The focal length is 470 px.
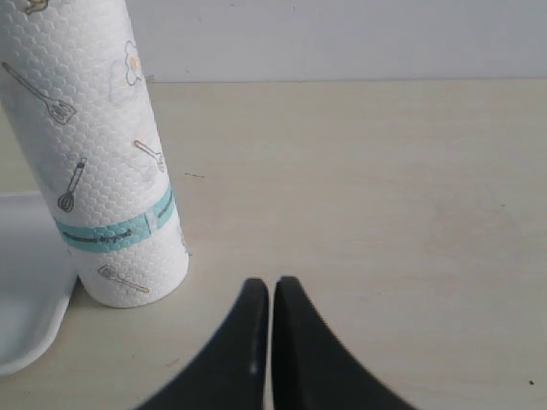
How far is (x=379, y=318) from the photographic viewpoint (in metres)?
0.332

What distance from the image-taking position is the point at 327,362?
0.261 ft

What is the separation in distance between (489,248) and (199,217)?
0.806 feet

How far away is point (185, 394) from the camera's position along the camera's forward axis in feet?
0.227

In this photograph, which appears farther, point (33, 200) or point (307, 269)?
point (33, 200)

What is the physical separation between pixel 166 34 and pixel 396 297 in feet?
1.562

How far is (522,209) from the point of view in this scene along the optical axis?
41.9cm

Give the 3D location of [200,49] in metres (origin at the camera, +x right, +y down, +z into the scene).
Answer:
(-0.101, -0.215, 0.643)

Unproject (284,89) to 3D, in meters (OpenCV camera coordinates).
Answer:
(0.015, -0.160, 0.646)

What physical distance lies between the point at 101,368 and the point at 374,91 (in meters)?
0.477

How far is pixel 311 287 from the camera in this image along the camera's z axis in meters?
0.357

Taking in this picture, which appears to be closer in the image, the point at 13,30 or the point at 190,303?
the point at 13,30

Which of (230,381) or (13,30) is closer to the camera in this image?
(230,381)

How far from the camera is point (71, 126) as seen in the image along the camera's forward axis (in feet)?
0.839

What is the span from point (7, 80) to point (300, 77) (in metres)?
0.465

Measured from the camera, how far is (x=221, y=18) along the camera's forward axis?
0.613m

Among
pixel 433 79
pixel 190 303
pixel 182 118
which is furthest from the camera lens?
pixel 433 79

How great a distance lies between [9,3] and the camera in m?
0.214

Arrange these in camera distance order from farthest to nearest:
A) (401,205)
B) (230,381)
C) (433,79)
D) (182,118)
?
(433,79)
(182,118)
(401,205)
(230,381)

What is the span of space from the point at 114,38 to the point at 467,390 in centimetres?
28.4

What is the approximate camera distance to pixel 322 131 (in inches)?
21.59

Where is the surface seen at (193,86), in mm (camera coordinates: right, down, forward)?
(-114, -169, 668)

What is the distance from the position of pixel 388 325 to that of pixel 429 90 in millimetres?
400
